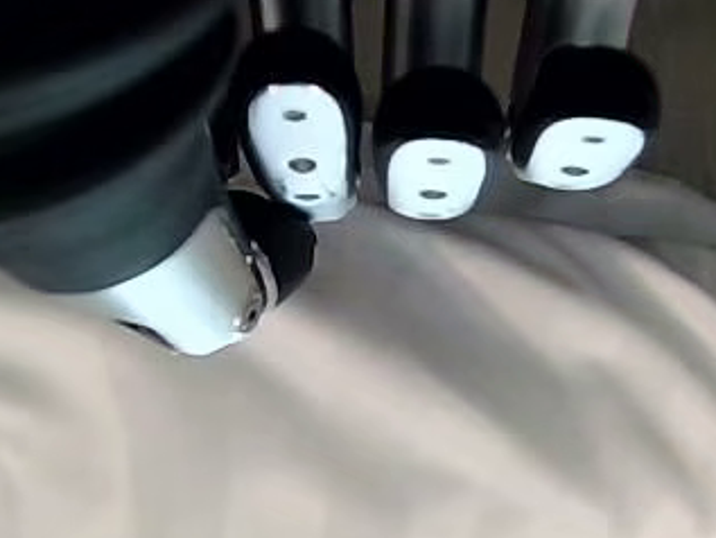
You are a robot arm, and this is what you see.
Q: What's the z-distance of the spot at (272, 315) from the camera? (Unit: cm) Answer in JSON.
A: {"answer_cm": 15.1}
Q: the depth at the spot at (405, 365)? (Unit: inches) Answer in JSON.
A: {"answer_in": 6.4}
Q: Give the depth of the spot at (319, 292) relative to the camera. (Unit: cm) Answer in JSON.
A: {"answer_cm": 16.1}
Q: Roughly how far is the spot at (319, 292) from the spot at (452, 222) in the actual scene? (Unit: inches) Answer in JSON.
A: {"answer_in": 2.0}
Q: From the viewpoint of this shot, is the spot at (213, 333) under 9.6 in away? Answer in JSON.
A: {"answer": true}
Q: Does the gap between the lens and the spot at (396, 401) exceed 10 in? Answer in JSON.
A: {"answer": false}
